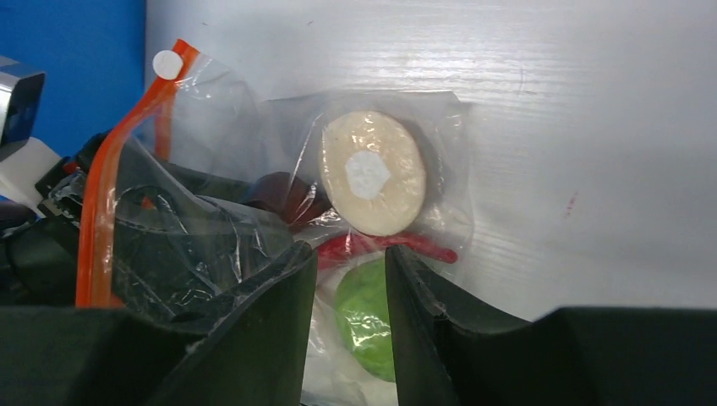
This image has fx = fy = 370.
Depth of the surface at <65, 36> minus depth of the surface at <586, 281>?
Options: 9.5 in | 2.8 in | 5.1 in
2.8 in
If I'm looking through this camera, how far away is the surface at <269, 151>?
Options: 18.3 in | 11.4 in
11.4 in
Compute the depth of the surface at <337, 130> in camera coordinates.
Options: 5.0 in | 9.0 in
9.0 in
Camera distance of the surface at <238, 27>?
Options: 1.6 in | 11.4 in | 5.9 in | 3.0 in
11.4 in
What distance is the surface at <584, 270> from the camera at?
Options: 8.0 in | 3.7 in
8.0 in
